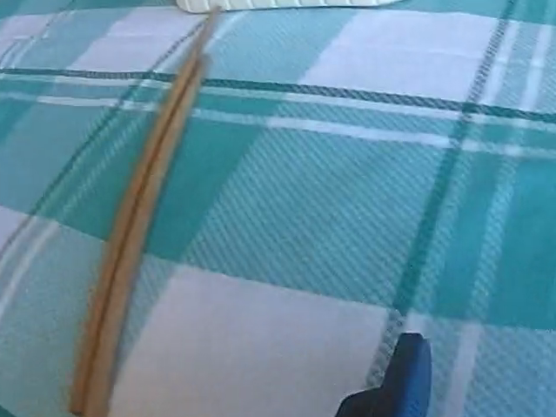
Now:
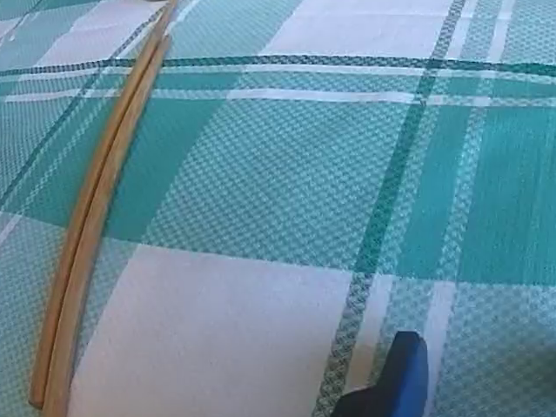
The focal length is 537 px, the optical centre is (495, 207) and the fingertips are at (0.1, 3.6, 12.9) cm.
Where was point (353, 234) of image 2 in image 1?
[390, 273]
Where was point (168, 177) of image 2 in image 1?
[209, 200]
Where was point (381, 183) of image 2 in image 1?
[417, 225]
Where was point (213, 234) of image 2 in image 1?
[254, 261]
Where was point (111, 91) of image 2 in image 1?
[150, 106]
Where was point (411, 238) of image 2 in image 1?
[445, 280]
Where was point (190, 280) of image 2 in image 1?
[231, 305]
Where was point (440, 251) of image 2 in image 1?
[471, 294]
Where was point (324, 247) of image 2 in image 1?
[361, 283]
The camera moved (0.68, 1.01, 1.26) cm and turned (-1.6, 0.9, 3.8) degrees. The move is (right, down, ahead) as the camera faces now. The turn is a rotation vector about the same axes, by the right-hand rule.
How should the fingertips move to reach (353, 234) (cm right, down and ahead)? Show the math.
Match in image 1: (390, 273)
Lens distortion: small
Corrected for the turn = (390, 273) rotated by (1.6, -0.9, -3.8) degrees = (386, 265)
Disparity in x = 386 − 353 = 33 px
Pixels from centre = 386 − 495 = -109 px
Depth = (focal length × move right − pixels from centre × move ahead) / disparity = (537 × 0.68 − (-109) × 1.26) / 33 = (365.16 − (-137.34)) / 33 = 502.5 / 33 = 15.2 cm
Right of the camera = (x − centre x) × depth / focal length = (353 − 495) × 15.2 / 537 = -4.0 cm
Down from the camera = (y − centre y) × depth / focal length = (234 − 207) × 15.2 / 537 = 0.8 cm
Offset = (right, down, depth) − fingertips = (-4.0, 0.8, 15.2) − (0.1, 3.6, 12.9) = (-4.1, -2.8, 2.3) cm
Would closing now pinch that exact spot? no
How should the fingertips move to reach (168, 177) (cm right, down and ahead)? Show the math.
Match in image 1: (209, 200)
Lens distortion: too large to triangulate
Estimated depth ≈ 16.5 cm
Right of the camera ≈ -11.6 cm
Down from the camera ≈ -1.1 cm
Offset = (right, down, depth) − fingertips = (-11.6, -1.1, 16.5) − (0.1, 3.6, 12.9) = (-11.7, -4.7, 3.6) cm
Would closing now pinch that exact spot? no
